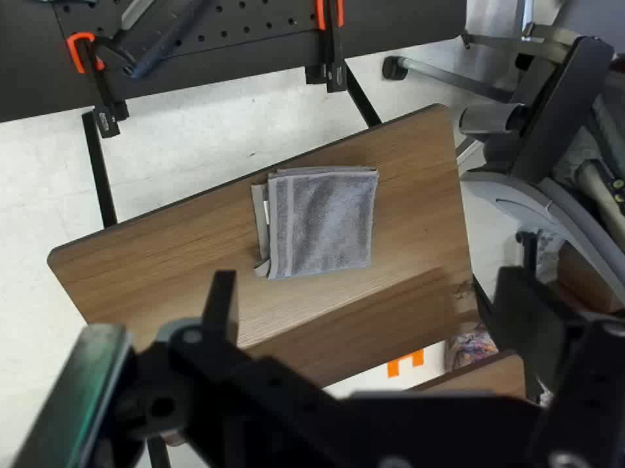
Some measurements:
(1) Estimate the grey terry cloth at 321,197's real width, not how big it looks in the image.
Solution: 18.3 cm
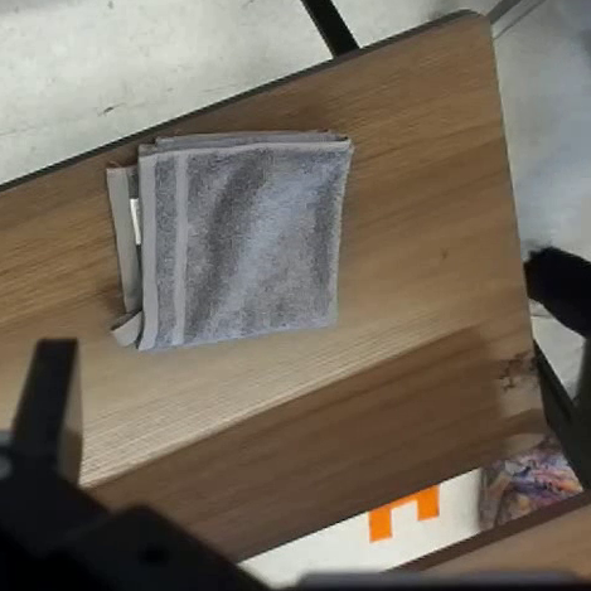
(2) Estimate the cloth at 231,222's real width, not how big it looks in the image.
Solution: 18.4 cm
